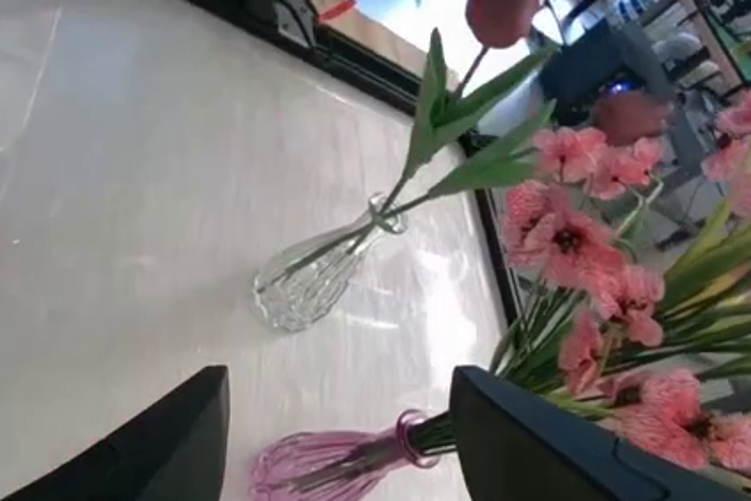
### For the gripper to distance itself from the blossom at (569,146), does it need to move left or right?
left

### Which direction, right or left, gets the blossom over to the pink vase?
left

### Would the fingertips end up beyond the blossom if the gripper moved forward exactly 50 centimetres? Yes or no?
yes

